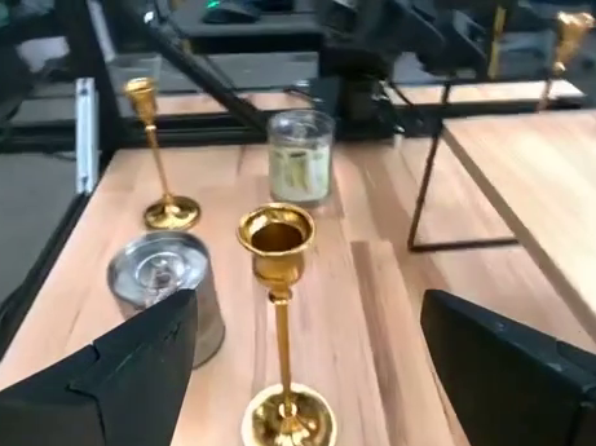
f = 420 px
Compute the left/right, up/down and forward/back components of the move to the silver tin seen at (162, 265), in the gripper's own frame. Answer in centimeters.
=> Left by 9.8 centimeters, down by 7.8 centimeters and forward by 19.0 centimeters.
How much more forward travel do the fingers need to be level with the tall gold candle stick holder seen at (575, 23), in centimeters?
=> 34.0 centimeters.
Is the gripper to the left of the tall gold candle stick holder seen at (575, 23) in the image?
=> Yes.
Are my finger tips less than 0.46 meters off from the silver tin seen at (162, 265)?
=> Yes.
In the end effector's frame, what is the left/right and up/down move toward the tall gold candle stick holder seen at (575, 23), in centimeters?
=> Right by 26.9 centimeters and up by 10.3 centimeters.
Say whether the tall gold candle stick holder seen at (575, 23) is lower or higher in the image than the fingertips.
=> Higher.
